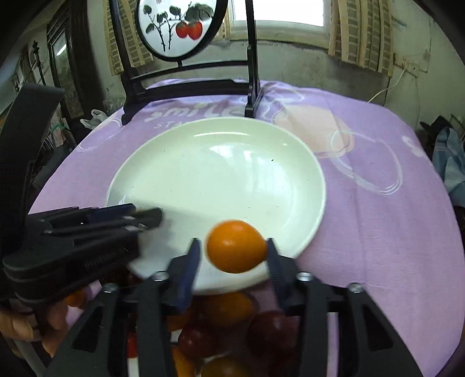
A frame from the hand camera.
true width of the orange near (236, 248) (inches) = 1.3
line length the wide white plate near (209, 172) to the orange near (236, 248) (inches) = 5.9
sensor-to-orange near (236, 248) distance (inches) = 3.9
